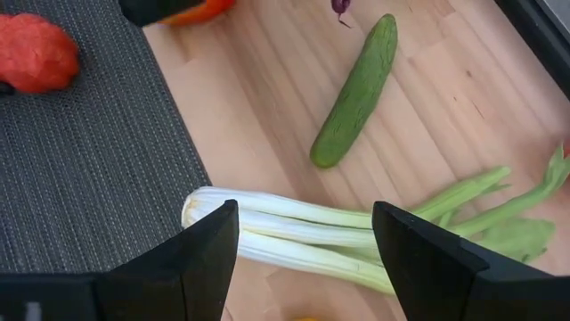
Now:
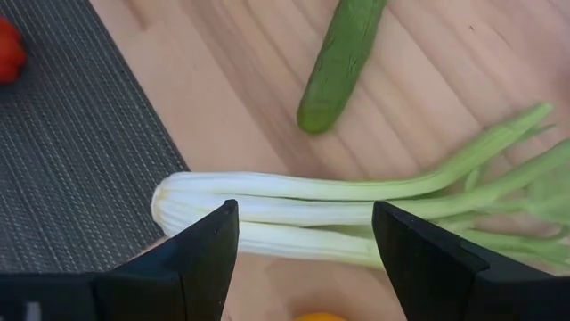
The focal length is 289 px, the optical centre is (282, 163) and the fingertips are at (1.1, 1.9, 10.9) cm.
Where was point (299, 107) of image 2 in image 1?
[313, 145]
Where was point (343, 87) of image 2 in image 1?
[350, 134]
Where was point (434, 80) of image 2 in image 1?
[422, 136]
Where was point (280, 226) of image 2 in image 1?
[287, 241]
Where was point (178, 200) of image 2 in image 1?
[206, 209]
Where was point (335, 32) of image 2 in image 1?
[349, 90]
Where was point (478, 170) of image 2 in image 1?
[451, 213]
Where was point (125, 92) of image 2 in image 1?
[163, 110]
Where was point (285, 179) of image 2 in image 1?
[295, 203]
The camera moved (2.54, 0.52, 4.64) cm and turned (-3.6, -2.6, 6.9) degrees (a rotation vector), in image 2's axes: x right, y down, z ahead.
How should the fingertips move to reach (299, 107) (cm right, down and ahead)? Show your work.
Match in image 1: (313, 145)
Lens distortion: small
With the camera's turn undone = (313, 145) rotated by (3.6, 2.6, -6.9) degrees = (323, 122)
Disparity in x = 323 - 299 = 24 px
Pixels from centre = 323 - 282 = 41 px
Depth = (focal length · move right - pixels from centre · move ahead) / disparity = (289 · 2.54 - 41 · 4.64) / 24 = (734.06 - 190.24) / 24 = 543.82 / 24 = 22.7 cm
Right of the camera = (x - centre x) · depth / focal length = (299 - 282) · 22.7 / 289 = 1.3 cm
Down from the camera = (y - centre y) · depth / focal length = (107 - 163) · 22.7 / 289 = -4.4 cm
Offset = (right, down, depth) - fingertips = (1.3, -4.4, 22.7) - (1.1, 1.9, 10.9) = (0.2, -6.3, 11.8) cm
Is that point where the fingertips would close? no
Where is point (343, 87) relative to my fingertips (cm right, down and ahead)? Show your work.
Match in image 1: (350, 134)
Lens distortion: small
With the camera's turn undone = (350, 134) rotated by (3.6, 2.6, -6.9) degrees = (359, 106)
Disparity in y = 106 - 87 = 19 px
Pixels from centre = 106 - 163 = -57 px
Depth = (focal length · move down - pixels from centre · move ahead) / disparity = (289 · 0.52 - (-57) · 4.64) / 19 = (150.28 - (-264.48)) / 19 = 414.76 / 19 = 21.8 cm
Right of the camera = (x - centre x) · depth / focal length = (343 - 282) · 21.8 / 289 = 4.6 cm
Down from the camera = (y - centre y) · depth / focal length = (87 - 163) · 21.8 / 289 = -5.7 cm
Offset = (right, down, depth) - fingertips = (4.6, -5.7, 21.8) - (1.1, 1.9, 10.9) = (3.5, -7.6, 10.9) cm
Is that point where the fingertips would close? no
